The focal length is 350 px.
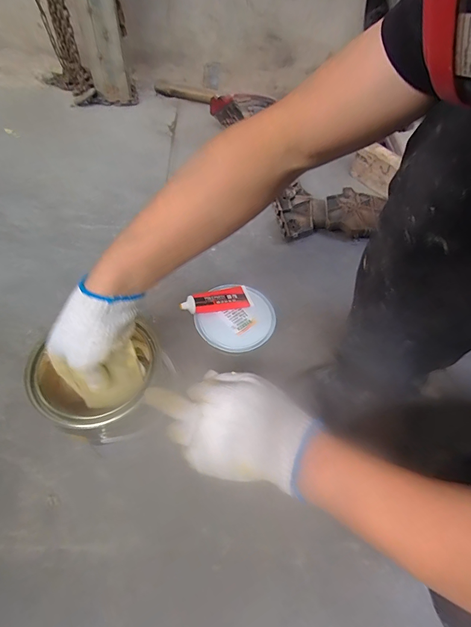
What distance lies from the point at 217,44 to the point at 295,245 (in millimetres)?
727

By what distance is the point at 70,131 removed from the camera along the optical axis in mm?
973

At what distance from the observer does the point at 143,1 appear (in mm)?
936

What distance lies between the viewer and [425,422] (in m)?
0.648

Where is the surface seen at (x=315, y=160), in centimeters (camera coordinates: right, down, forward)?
(7.4, -14.2, 32.8)

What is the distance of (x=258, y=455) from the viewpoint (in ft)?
1.033

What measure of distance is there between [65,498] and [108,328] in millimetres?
285

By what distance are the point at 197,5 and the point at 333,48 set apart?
42.6 centimetres

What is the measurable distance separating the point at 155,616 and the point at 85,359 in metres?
0.327

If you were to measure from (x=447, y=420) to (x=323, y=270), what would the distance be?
0.363 metres

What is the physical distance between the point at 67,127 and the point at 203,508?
102.3 cm

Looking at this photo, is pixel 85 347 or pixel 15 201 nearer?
pixel 85 347

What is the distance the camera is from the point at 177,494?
0.492m

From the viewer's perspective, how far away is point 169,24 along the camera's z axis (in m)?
1.034

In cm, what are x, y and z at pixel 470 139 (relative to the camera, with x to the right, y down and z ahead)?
(14.6, -10.8, 21.9)

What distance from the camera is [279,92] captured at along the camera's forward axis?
1.103 metres

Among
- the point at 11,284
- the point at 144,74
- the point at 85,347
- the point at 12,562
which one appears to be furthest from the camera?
the point at 144,74

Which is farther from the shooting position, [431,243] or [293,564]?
[293,564]

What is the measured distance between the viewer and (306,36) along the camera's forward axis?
1.059 m

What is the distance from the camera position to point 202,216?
0.334 metres

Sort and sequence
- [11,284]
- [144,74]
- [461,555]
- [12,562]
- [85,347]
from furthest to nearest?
[144,74] > [11,284] > [12,562] > [85,347] > [461,555]

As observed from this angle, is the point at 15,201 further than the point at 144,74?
No

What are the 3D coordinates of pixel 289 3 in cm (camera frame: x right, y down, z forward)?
(15.4, -88.7, 100.9)
